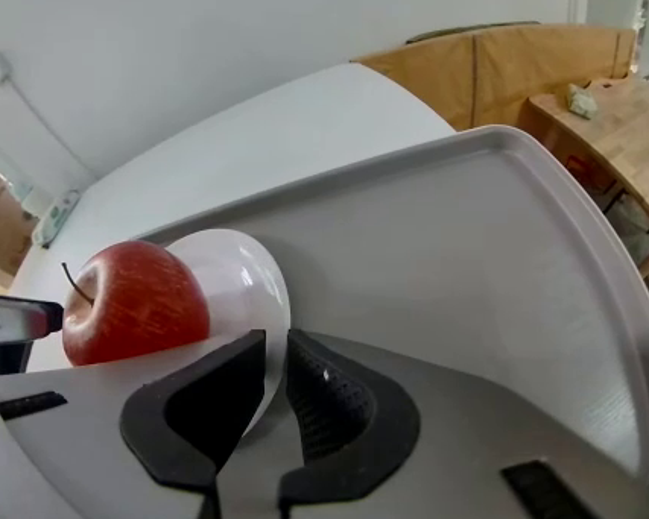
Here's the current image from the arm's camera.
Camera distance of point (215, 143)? 0.310 m
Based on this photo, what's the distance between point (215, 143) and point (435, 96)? 0.590 m
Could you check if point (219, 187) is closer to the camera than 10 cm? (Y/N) N
